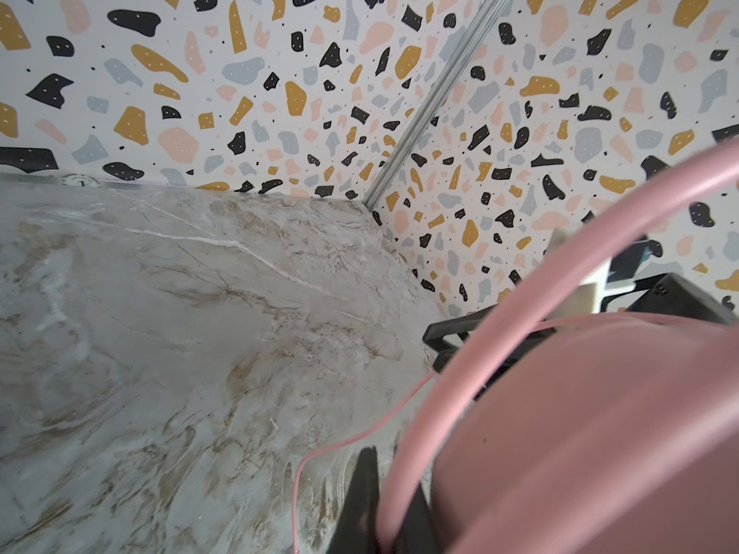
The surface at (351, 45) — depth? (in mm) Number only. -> 571
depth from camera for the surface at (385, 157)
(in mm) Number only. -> 849
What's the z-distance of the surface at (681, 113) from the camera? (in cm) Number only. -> 51.6
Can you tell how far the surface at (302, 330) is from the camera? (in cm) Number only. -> 50.6
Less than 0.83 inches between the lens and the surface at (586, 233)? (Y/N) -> N
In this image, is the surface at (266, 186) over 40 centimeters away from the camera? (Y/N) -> Y
